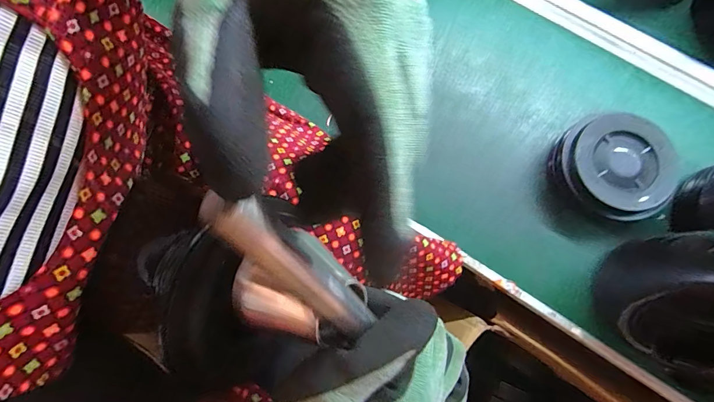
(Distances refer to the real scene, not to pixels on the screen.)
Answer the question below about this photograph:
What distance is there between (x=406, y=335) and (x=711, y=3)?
0.620 meters

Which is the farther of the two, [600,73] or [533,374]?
[533,374]

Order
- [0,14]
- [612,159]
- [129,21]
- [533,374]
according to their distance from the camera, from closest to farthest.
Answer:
[0,14] < [129,21] < [612,159] < [533,374]

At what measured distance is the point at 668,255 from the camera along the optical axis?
0.360 meters

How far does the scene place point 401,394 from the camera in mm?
186

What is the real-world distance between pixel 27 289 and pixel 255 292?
116 millimetres

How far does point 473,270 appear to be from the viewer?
0.440 metres

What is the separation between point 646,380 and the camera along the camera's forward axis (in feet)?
1.337

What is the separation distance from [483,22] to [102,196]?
48.1cm

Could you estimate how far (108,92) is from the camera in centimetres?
22.7

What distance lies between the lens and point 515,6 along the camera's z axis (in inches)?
20.00

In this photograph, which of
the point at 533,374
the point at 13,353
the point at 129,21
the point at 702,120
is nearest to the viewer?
the point at 13,353

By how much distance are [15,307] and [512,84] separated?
1.682ft

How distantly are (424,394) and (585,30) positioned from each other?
51.7cm

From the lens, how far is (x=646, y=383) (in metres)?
0.407

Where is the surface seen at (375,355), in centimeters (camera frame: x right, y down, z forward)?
(0.9, 7.2, 17.7)

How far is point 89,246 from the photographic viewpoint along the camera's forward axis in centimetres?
21.9

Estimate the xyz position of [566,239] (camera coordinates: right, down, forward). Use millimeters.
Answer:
(243, 45, 439)

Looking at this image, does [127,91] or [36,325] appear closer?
[36,325]

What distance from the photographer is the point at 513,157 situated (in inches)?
18.37

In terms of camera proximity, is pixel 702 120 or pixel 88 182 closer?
pixel 88 182

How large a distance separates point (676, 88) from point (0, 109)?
0.654 metres

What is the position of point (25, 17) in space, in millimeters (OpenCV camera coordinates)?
(-161, -89, 184)
